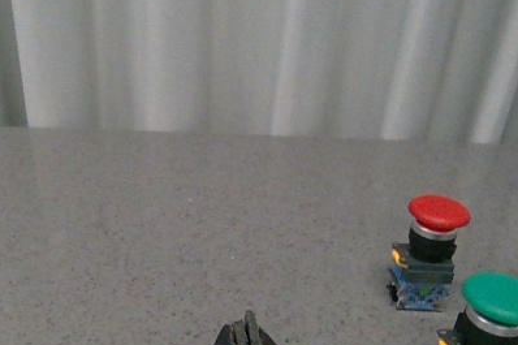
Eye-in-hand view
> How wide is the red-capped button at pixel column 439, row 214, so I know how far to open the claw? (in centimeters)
3.6
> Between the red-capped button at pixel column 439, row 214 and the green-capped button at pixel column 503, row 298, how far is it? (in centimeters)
8.7
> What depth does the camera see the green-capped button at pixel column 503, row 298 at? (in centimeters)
25.7
